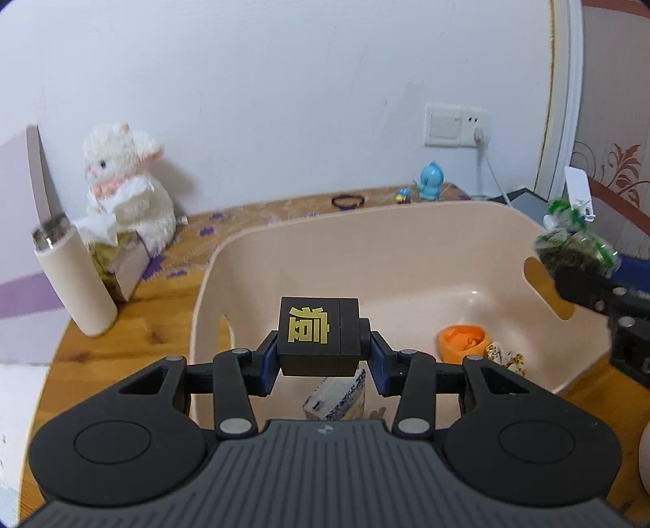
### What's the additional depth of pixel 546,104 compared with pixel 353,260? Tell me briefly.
The gap is 0.271m.

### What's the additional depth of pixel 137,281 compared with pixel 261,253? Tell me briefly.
The gap is 0.124m.

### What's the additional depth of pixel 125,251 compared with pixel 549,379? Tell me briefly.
The gap is 0.146m.

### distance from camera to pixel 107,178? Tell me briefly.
0.372m.

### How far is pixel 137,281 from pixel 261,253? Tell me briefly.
0.262m or so.

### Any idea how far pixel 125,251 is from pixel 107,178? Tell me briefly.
That's roughly 0.130m.

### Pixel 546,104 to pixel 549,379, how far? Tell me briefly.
approx 0.747m

